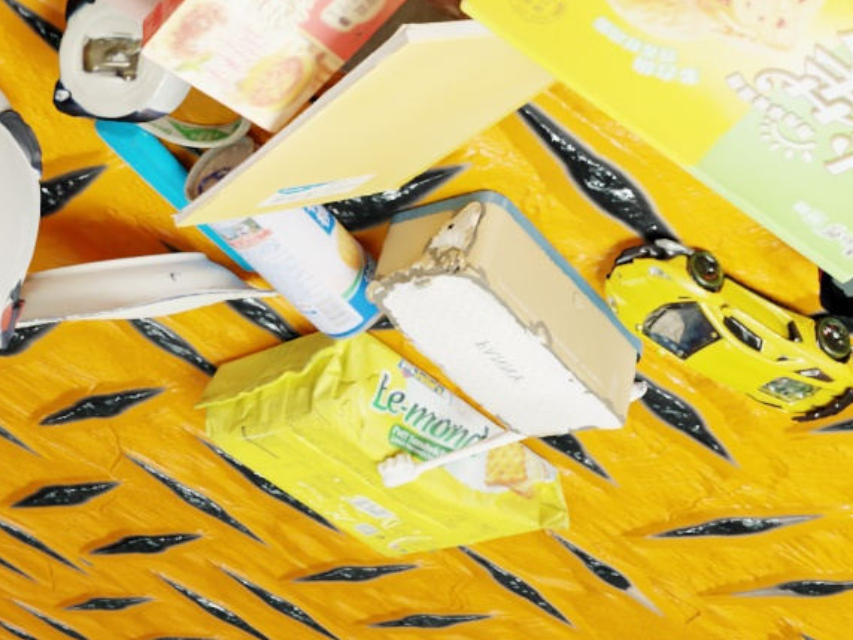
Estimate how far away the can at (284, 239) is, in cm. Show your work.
Edges: (200, 157), (377, 321)
Physical size ≈ 13.9 cm
Size in the image = √((377 - 200)² + (321 - 157)²) = 241 px
Focal length ≈ 1370 px
Depth = focal length × physical size / size in the image = 1370 × 13.9 / 241 = 79.0 cm
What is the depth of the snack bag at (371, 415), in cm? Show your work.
Edges: (241, 357), (513, 535)
Physical size ≈ 22.8 cm
Size in the image = √((513 - 241)² + (535 - 357)²) = 325 px
Depth = focal length × physical size / size in the image = 1370 × 22.8 / 325 = 96.1 cm
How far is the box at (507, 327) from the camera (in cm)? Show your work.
Edges: (403, 211), (609, 429)
Physical size ≈ 17.4 cm
Size in the image = √((609 - 403)² + (429 - 211)²) = 300 px
Depth = focal length × physical size / size in the image = 1370 × 17.4 / 300 = 79.5 cm
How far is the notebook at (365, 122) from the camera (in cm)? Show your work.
Edges: (181, 225), (485, 26)
Physical size ≈ 17.0 cm
Size in the image = √((485 - 181)² + (225 - 26)²) = 363 px
Depth = focal length × physical size / size in the image = 1370 × 17.0 / 363 = 64.2 cm
